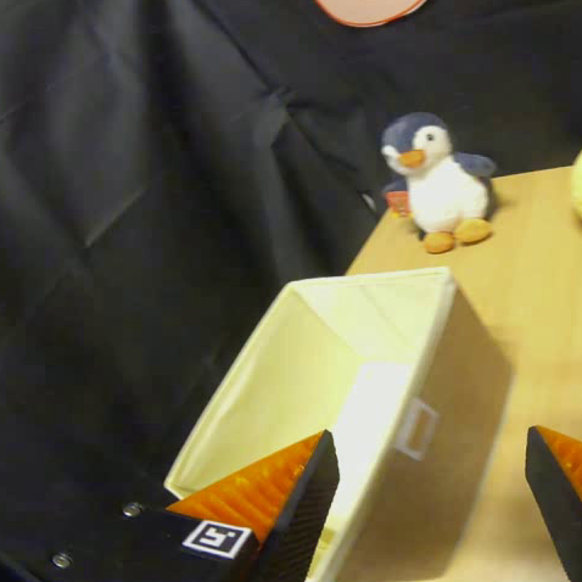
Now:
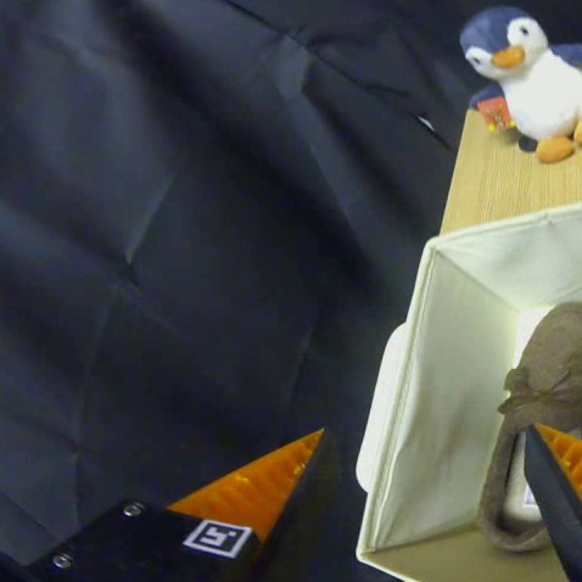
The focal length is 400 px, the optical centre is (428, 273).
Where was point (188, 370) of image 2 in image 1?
[102, 352]
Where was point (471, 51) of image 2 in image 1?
[386, 148]
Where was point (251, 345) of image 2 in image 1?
[160, 348]
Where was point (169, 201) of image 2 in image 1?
[135, 209]
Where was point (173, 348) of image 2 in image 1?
[97, 330]
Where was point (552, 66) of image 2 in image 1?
[448, 170]
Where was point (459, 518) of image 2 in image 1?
hidden
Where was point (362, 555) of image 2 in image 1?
[167, 485]
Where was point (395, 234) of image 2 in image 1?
hidden
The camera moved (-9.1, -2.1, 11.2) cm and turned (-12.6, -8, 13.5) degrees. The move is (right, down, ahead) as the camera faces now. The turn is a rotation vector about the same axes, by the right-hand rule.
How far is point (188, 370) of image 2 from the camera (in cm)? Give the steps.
In image 1: (102, 352)
Lens distortion: too large to triangulate
Depth ≈ 57.6 cm
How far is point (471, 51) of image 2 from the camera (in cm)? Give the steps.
In image 1: (386, 148)
Lens distortion: too large to triangulate
Depth ≈ 37.4 cm
